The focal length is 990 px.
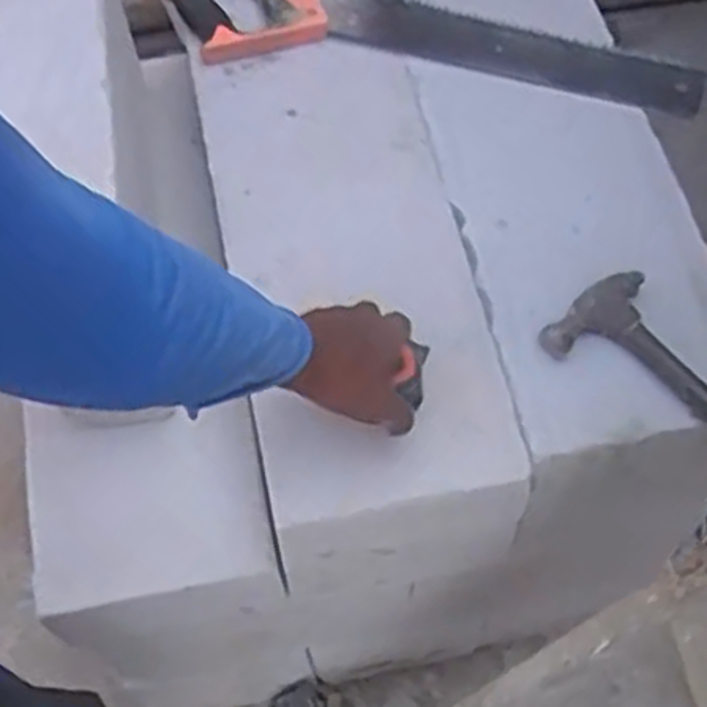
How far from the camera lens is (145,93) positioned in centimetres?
106.4

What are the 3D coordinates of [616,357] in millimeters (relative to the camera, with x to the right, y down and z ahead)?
(203, 3, 769)

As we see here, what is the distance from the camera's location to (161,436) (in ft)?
2.746

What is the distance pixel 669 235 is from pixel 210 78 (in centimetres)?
44.5

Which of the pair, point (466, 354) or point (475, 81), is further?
point (475, 81)

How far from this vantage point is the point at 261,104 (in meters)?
0.932

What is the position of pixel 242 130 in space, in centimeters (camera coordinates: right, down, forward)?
(-10.1, -20.2, 91.7)

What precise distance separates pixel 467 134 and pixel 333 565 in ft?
1.299

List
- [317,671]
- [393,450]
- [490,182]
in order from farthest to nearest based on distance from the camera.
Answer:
[317,671]
[490,182]
[393,450]

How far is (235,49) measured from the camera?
0.947 metres

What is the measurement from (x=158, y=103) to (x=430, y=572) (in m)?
0.563

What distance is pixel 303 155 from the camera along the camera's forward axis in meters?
0.904

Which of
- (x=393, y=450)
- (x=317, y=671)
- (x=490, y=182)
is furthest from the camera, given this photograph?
(x=317, y=671)

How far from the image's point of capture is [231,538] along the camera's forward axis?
0.799 meters

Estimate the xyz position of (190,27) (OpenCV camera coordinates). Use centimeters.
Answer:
(-15.6, -31.0, 97.2)

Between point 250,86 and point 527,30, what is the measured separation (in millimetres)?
265

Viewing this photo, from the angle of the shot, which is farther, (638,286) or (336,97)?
(336,97)

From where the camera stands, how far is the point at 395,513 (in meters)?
0.725

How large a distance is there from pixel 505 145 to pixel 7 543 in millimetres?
848

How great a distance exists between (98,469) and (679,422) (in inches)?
18.56

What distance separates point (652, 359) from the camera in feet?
2.502

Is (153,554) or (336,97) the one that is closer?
(153,554)

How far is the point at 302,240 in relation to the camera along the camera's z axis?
86.2cm
